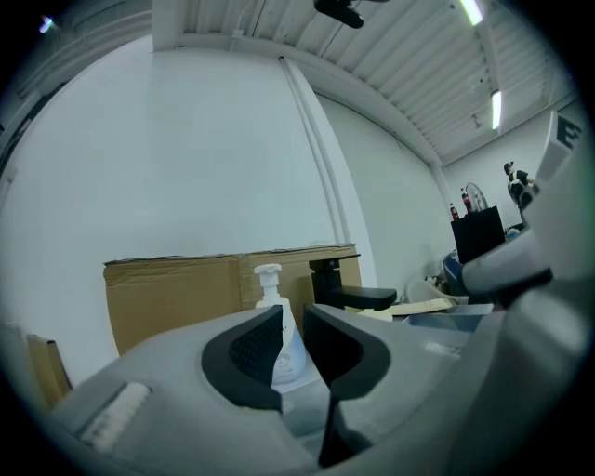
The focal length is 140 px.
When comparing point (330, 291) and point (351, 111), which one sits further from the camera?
point (351, 111)

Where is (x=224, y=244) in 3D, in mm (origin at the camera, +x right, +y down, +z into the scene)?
(-156, 15, 288)

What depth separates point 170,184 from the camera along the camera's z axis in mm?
263

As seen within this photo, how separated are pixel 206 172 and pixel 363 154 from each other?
3.944ft

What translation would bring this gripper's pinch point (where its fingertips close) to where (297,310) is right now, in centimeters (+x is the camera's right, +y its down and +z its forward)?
(-0.5, 10.3, 16.7)

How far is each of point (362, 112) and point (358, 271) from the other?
79.63 inches

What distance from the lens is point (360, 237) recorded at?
419 millimetres

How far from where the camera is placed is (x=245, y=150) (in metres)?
0.370

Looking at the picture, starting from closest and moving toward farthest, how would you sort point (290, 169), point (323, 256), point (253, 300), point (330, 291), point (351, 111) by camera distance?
1. point (330, 291)
2. point (253, 300)
3. point (323, 256)
4. point (290, 169)
5. point (351, 111)

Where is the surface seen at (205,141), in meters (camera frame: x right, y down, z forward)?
(-0.264, -0.281, 0.325)

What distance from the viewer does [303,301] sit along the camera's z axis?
28.7cm

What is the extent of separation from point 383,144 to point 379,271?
1492 millimetres

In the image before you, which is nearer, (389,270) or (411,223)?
(389,270)

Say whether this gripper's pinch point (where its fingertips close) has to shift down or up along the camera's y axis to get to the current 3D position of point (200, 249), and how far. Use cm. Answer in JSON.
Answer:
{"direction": "up", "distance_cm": 2.7}

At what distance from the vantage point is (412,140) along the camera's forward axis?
1.763m

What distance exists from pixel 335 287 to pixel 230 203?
0.296m

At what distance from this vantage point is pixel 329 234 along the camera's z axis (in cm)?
40.7

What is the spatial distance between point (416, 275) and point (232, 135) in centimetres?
154.4

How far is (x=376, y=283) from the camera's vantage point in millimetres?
404

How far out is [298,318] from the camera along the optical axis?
274 millimetres

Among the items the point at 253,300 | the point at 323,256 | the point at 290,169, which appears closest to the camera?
the point at 253,300

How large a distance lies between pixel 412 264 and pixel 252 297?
1306 mm

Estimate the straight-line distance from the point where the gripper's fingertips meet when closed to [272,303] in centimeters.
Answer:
7.8

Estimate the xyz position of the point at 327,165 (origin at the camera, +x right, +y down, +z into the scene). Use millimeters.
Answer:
(114, -257, 461)

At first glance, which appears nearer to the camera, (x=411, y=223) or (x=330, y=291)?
(x=330, y=291)

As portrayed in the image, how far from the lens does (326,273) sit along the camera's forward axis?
0.238 metres

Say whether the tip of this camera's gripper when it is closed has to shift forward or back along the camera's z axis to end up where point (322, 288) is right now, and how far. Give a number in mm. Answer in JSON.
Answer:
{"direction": "forward", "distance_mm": 126}
